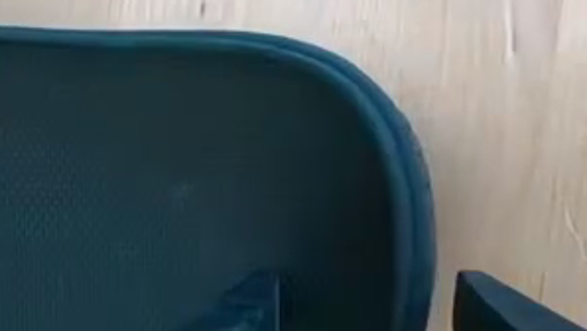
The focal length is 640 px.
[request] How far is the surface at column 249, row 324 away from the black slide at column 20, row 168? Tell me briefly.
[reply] It's about 66 mm.
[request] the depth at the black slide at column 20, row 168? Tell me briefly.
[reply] Around 125 mm.
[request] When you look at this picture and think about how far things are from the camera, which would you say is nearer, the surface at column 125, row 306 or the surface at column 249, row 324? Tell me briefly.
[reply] Closer: the surface at column 249, row 324
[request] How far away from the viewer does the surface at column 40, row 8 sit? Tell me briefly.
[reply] 130 mm or so.
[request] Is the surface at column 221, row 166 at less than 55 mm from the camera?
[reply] no
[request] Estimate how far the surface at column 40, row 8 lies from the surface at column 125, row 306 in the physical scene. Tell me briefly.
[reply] Around 62 mm.
